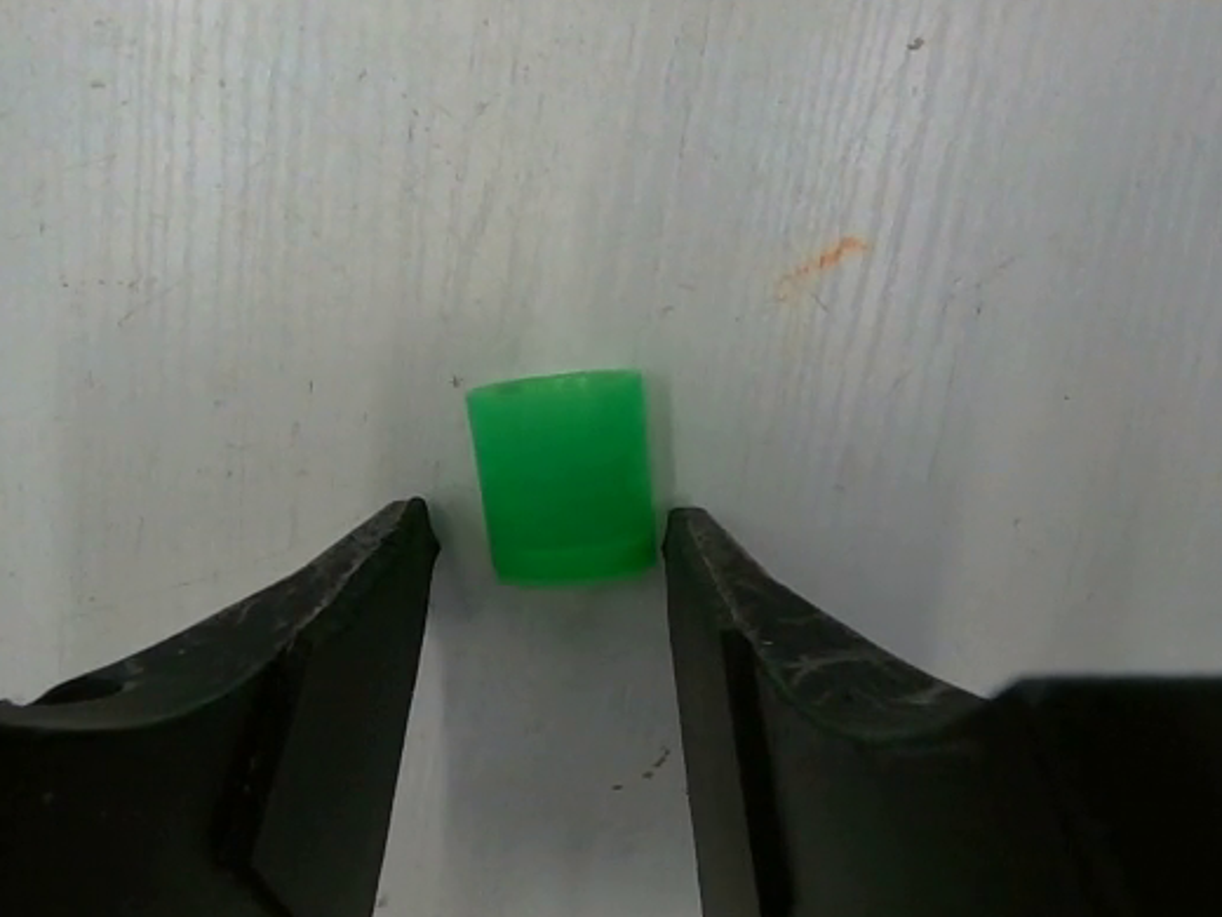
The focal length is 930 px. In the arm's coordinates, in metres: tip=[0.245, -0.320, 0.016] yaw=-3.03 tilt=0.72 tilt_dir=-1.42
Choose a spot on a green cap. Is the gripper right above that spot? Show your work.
Green cap: at (560, 440)
Going straight down, the gripper lands at: (543, 529)
Offset right in the image: about 0.003 m
Offset up in the image: about 0.016 m
Image right, in the arm's axes = (cos(yaw), sin(yaw)) = (cos(-3.03), sin(-3.03)) = (-0.994, -0.111)
Image up, in the arm's axes = (-sin(yaw), cos(yaw)) = (0.111, -0.994)
Move = offset right * image right + offset up * image up = 0.003 * (-0.994, -0.111) + 0.016 * (0.111, -0.994) = (-0.001, -0.016) m
Target = tip + move = (0.245, -0.320) + (-0.001, -0.016) = (0.244, -0.336) m
Distance to move = sqrt((-0.001)^2 + (-0.016)^2) = 0.016 m
Lined up (within 0.02 m)? 0.016 < 0.02, so yes
